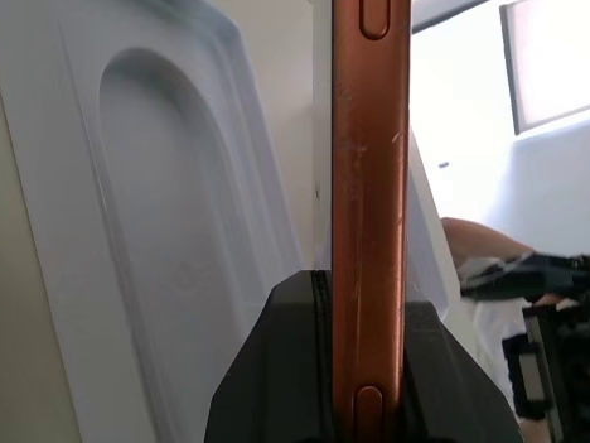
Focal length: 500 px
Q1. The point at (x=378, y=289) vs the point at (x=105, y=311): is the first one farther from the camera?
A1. No.

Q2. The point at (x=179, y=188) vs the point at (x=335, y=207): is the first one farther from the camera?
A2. Yes.

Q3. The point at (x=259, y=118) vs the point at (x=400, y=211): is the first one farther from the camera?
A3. Yes.

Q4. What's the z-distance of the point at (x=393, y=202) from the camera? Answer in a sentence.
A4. The point at (x=393, y=202) lies at roughly 6.2 centimetres from the camera.

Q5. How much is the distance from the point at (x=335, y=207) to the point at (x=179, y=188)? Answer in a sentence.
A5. The estimated distance from the point at (x=179, y=188) to the point at (x=335, y=207) is 12.7 centimetres.

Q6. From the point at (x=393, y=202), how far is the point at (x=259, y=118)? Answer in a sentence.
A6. The real-world distance between the point at (x=393, y=202) and the point at (x=259, y=118) is approximately 18.5 centimetres.

